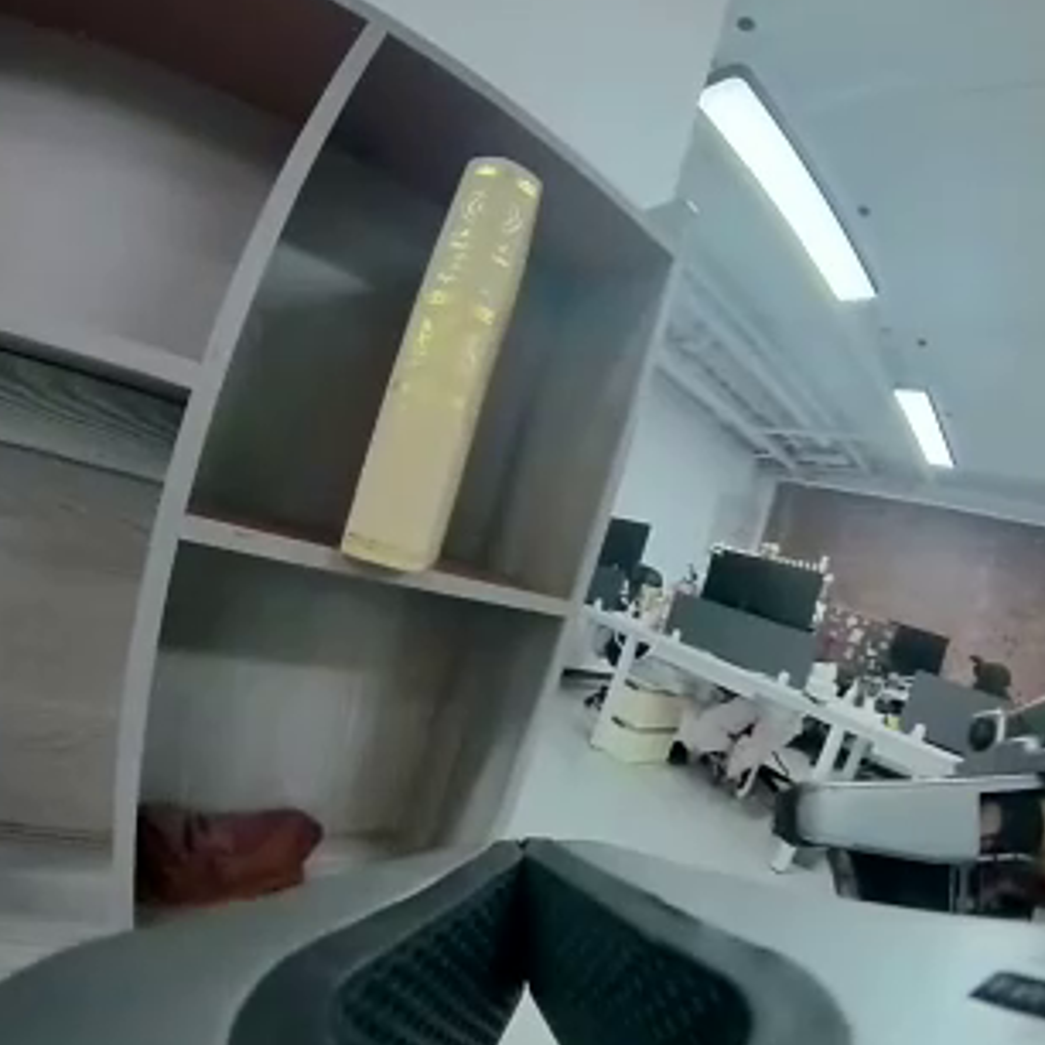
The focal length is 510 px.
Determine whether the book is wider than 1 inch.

Yes

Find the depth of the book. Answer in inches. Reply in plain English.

Somewhere near 9.5 inches.

